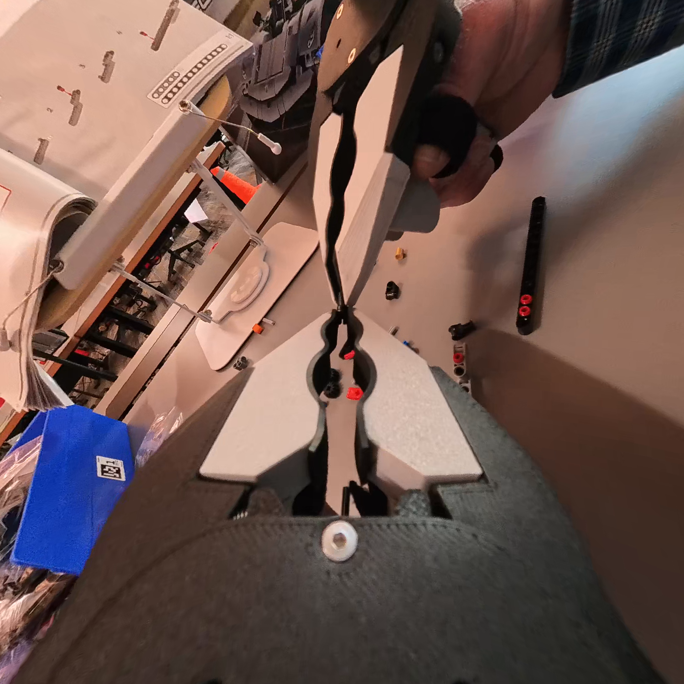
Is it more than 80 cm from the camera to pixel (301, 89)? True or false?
false
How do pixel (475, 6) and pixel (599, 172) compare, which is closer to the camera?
Pretty sure it's pixel (475, 6).
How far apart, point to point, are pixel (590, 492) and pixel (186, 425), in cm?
Around 16.1 cm.
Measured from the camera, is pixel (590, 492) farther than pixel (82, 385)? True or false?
false
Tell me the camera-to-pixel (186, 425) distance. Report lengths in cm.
Around 7.5 cm.
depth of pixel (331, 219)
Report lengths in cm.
Roughly 14.3 cm.
